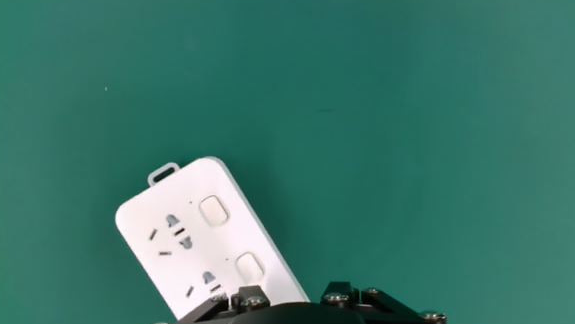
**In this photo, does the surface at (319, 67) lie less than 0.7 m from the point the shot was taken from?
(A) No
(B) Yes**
(B)

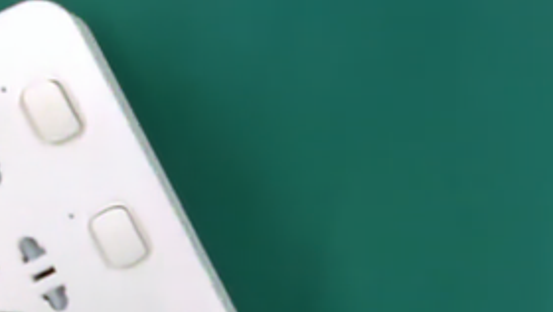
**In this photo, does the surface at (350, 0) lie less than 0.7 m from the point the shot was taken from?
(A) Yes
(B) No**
(A)

